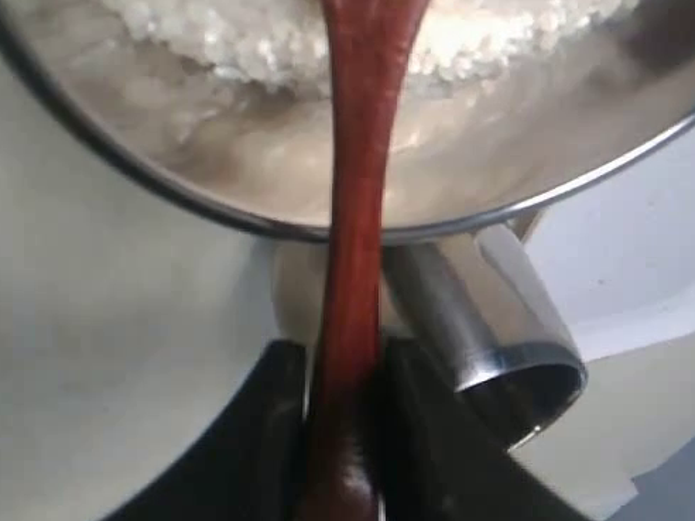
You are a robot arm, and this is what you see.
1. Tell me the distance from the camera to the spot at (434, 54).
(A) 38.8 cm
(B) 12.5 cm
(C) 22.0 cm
B
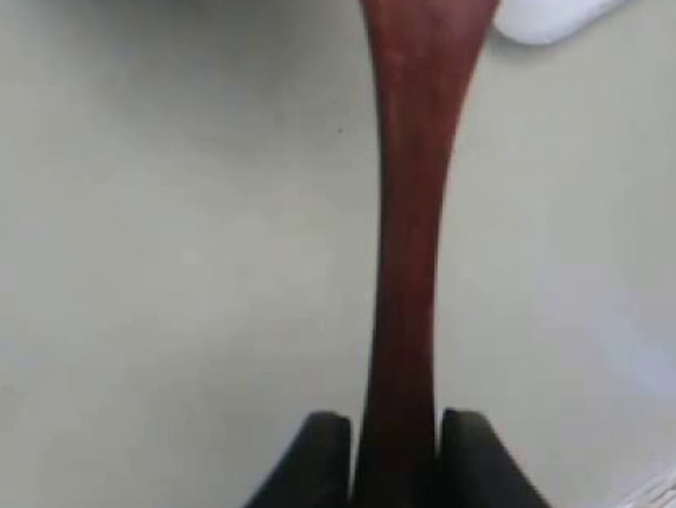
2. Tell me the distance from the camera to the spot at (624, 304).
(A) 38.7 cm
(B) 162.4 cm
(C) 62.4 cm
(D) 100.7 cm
A
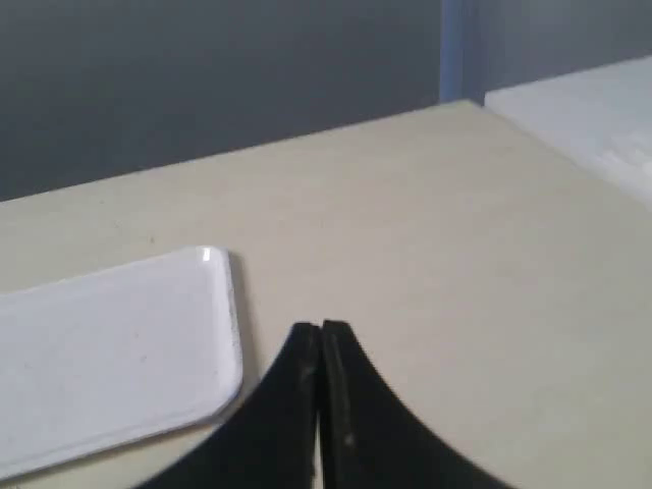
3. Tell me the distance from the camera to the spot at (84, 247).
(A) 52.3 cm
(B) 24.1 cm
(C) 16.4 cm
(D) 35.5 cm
A
